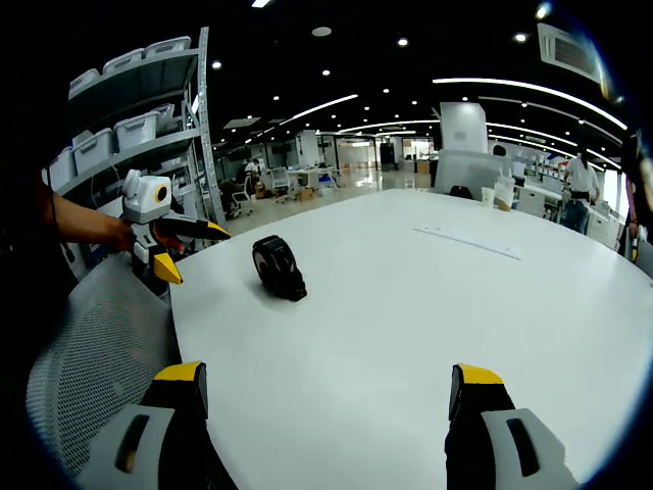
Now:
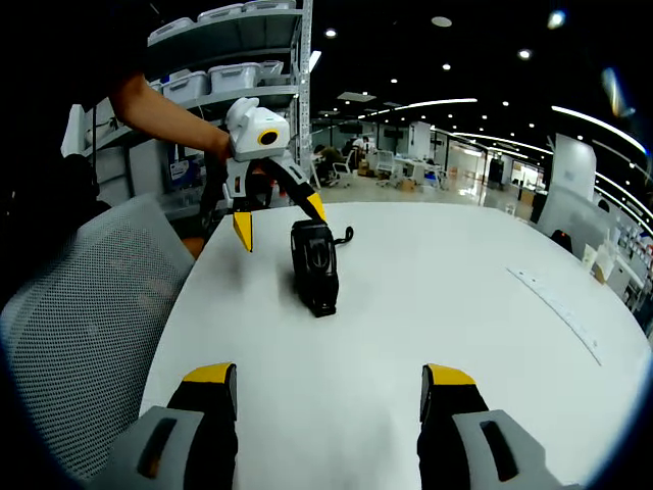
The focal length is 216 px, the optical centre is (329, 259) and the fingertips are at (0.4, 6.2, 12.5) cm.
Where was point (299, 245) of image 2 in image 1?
[267, 256]
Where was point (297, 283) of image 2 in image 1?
[271, 284]
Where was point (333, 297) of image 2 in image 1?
[301, 283]
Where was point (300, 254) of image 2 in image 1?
[269, 261]
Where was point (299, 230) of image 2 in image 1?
[261, 246]
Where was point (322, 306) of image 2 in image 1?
[298, 292]
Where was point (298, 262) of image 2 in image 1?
[266, 270]
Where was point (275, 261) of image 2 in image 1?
[242, 281]
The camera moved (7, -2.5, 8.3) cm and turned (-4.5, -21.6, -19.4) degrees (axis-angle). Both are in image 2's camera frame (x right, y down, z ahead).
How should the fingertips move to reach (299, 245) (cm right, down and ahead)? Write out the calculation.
Same point in image 1: (267, 256)
Lens distortion: small
Without the rotation = (267, 256) rotated by (4.5, 21.6, 19.4) degrees = (356, 233)
Shift in x = 356 - 299 = 57 px
Pixels from centre = 356 - 329 = 27 px
Depth = (focal length × move right - pixels from centre × move ahead) / shift = (216 × 7 - 27 × 8.3) / 57 = (1512 - 224.1) / 57 = 1287.9 / 57 = 22.6 cm
Right of the camera = (x - centre x) × depth / focal length = (299 - 329) × 22.6 / 216 = -3.1 cm
Down from the camera = (y - centre y) × depth / focal length = (245 - 259) × 22.6 / 216 = -1.5 cm
Offset = (right, down, depth) - fingertips = (-3.1, -1.5, 22.6) - (0.4, 6.2, 12.5) = (-3.5, -7.7, 10.1) cm
Would closing now pinch that exact spot? no
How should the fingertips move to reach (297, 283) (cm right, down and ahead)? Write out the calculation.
Same point in image 1: (271, 284)
Lens distortion: small
Without the rotation = (271, 284) rotated by (4.5, 21.6, 19.4) degrees = (350, 260)
Shift in x = 350 - 297 = 53 px
Pixels from centre = 350 - 329 = 21 px
Depth = (focal length × move right - pixels from centre × move ahead) / shift = (216 × 7 - 21 × 8.3) / 53 = (1512 - 174.3) / 53 = 1337.7 / 53 = 25.2 cm
Right of the camera = (x - centre x) × depth / focal length = (297 - 329) × 25.2 / 216 = -3.7 cm
Down from the camera = (y - centre y) × depth / focal length = (283 - 259) × 25.2 / 216 = 2.8 cm
Offset = (right, down, depth) - fingertips = (-3.7, 2.8, 25.2) - (0.4, 6.2, 12.5) = (-4.1, -3.4, 12.7) cm
Would closing now pinch that exact spot? no
